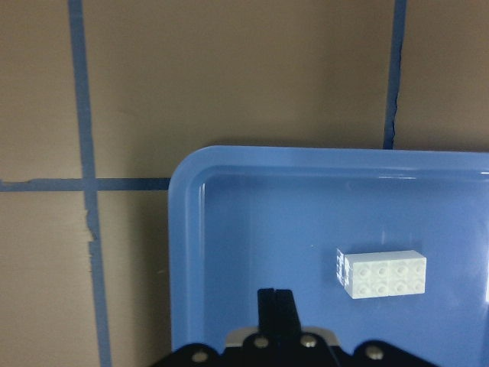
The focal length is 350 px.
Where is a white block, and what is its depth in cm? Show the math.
Location: (396, 273)
Opposite edges: (345, 276), (425, 271)
Size in pixels = √((425 − 345)² + (276 − 271)²) = 80 px
Real size ≈ 6.7 cm
Distance from the camera = focal length × real size / size in pixels = 350 × 6.7 / 80 = 29.3 cm
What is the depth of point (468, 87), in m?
0.293
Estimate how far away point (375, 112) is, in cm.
28.8
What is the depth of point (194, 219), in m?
0.271
